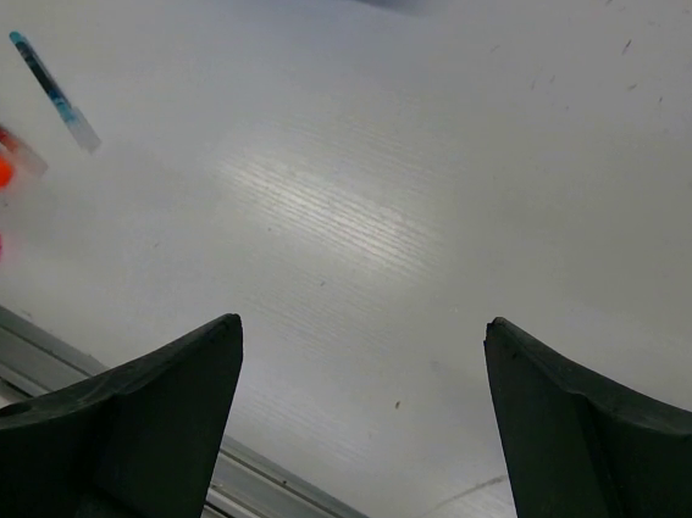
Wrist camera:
L/R of the blue pen seen at (70, 115) w.r.t. gripper: left
the blue pen seen at (70, 115) along-axis distance ahead of gripper (millimeters): 283
